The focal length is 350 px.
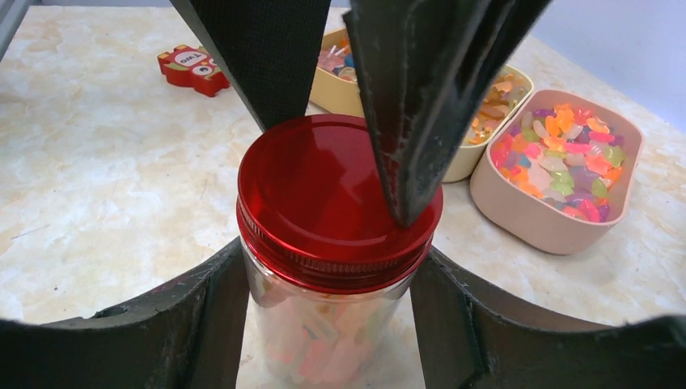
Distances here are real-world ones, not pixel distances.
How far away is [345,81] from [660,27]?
1.457 feet

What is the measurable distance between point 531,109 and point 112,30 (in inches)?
18.56

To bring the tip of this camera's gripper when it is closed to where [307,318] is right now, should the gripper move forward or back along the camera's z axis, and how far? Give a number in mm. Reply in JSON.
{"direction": "back", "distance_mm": 42}

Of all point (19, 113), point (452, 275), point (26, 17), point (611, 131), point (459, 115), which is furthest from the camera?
point (26, 17)

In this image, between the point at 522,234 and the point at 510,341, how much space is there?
0.21m

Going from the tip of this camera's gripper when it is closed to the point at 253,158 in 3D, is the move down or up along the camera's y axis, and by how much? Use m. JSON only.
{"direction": "up", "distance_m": 0.032}

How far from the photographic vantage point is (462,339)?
0.09 m

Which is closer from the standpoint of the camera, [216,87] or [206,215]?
[206,215]

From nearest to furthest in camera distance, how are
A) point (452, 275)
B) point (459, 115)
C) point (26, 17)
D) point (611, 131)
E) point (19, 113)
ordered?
point (459, 115), point (452, 275), point (19, 113), point (611, 131), point (26, 17)

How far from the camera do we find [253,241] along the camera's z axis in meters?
0.10

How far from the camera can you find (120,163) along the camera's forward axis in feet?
0.86

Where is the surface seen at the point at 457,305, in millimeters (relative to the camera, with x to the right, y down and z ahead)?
(29, 28, 89)

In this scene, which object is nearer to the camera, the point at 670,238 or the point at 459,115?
the point at 459,115

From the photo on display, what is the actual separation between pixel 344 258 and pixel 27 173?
0.909ft

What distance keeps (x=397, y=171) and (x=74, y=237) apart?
0.23 metres

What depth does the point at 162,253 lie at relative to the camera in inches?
8.54

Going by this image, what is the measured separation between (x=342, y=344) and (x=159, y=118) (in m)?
0.27

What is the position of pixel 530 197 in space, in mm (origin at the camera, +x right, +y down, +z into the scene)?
(125, 0, 232)

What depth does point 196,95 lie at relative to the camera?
33.6cm

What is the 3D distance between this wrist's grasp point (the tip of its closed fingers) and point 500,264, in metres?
0.15

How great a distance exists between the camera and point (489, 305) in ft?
0.27

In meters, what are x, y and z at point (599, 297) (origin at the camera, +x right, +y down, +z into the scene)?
(0.176, 0.069, 0.237)

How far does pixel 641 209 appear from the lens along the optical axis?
1.007 feet

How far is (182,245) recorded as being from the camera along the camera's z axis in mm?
223

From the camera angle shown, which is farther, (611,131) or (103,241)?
(611,131)

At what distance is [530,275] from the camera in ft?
0.80

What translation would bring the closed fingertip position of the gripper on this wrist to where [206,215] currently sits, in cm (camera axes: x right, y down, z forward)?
(-9.0, -0.7, 9.2)
